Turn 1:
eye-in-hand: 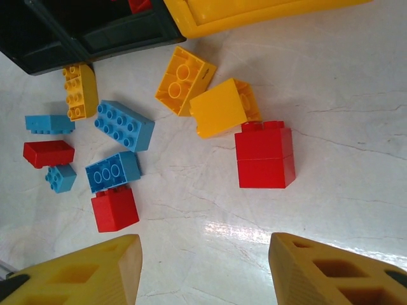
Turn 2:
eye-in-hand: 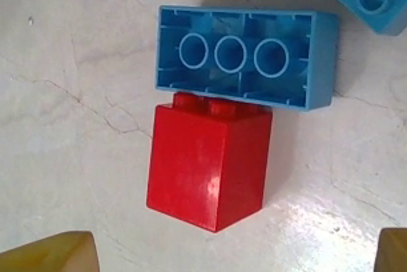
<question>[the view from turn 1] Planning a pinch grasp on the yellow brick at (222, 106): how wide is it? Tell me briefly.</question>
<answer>About 3.2 cm.</answer>
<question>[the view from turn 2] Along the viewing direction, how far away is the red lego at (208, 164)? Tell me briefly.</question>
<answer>It's 17.6 cm away.</answer>
